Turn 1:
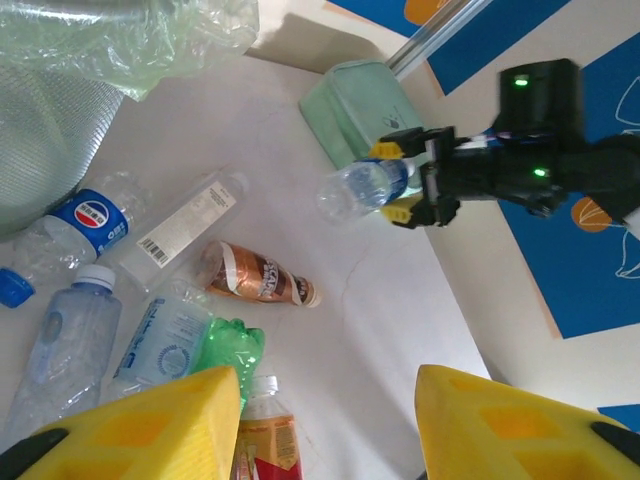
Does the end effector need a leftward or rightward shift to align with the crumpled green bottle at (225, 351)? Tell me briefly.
Easy: left.
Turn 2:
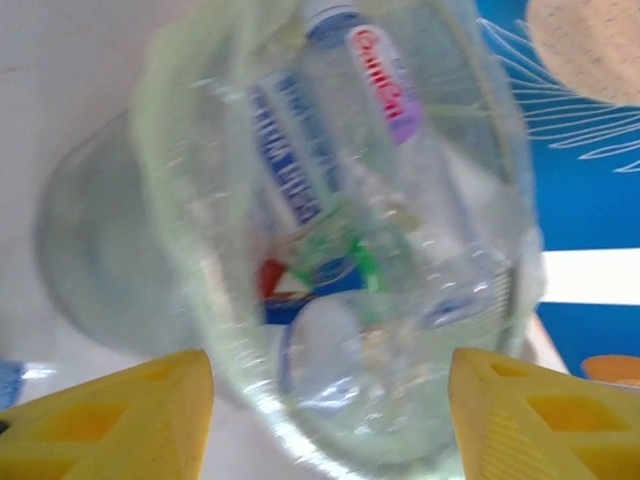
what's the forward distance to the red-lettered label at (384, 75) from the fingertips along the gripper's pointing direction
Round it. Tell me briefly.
Looks like 6 inches.
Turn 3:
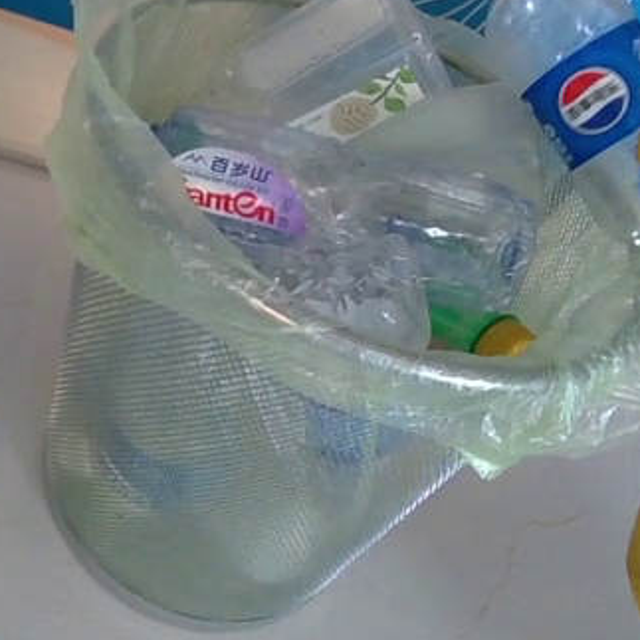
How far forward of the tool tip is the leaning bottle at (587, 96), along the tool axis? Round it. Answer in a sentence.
It's 10 inches.
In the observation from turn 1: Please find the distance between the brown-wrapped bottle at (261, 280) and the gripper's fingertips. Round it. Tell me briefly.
14 inches in a straight line.
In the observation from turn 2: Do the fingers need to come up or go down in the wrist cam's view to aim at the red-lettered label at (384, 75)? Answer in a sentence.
It's up.
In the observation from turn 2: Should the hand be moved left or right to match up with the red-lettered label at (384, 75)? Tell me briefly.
Right, I think.
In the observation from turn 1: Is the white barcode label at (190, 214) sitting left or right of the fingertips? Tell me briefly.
From what I can see, left.
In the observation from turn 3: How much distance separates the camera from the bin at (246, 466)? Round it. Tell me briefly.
12 inches.
